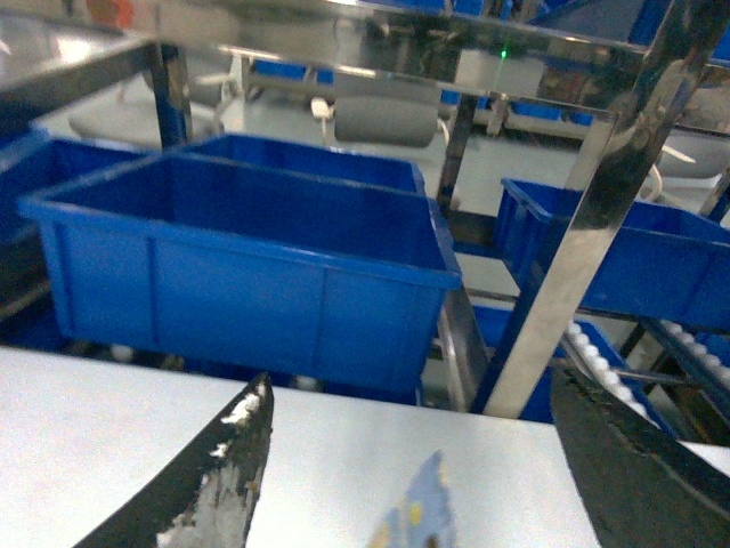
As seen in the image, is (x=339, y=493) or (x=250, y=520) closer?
(x=250, y=520)

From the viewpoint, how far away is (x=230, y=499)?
0.077m

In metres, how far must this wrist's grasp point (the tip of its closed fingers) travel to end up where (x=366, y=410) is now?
0.386

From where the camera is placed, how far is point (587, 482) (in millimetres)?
89

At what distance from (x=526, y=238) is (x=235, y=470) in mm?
857

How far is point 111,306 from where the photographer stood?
52.4 centimetres

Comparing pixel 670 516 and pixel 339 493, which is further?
pixel 339 493

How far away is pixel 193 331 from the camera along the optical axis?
0.525m

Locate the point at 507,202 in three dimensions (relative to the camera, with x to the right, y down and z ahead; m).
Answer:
(0.291, -0.186, 1.024)

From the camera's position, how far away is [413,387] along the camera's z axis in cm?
55.0

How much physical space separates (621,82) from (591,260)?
13.1cm

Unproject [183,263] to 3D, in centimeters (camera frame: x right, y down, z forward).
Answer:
(-20.7, -2.4, 49.1)

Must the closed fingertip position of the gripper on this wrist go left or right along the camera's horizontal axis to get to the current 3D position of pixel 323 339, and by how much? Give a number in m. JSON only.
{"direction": "left", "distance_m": 0.068}

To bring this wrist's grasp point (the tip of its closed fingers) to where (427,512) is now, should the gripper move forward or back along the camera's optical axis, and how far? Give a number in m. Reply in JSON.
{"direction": "forward", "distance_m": 0.146}

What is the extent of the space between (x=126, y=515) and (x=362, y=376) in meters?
0.485

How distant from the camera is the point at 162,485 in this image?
0.067m

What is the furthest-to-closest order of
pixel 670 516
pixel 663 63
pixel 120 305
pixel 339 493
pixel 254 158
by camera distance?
pixel 254 158 > pixel 120 305 > pixel 339 493 > pixel 663 63 > pixel 670 516

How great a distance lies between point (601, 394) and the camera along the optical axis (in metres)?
0.086

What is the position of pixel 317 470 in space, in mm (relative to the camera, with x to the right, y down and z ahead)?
(-52, 166, 410)

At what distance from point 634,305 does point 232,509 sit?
3.160ft

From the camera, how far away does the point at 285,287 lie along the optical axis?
1.607 feet

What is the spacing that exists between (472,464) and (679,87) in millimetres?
346

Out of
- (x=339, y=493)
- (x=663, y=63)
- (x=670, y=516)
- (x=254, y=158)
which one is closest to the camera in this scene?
(x=670, y=516)

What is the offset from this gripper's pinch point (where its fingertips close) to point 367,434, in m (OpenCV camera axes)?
(-0.017, 0.123, 0.349)

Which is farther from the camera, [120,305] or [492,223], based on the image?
[492,223]

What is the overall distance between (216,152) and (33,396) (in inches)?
27.11

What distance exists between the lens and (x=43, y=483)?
0.366 metres
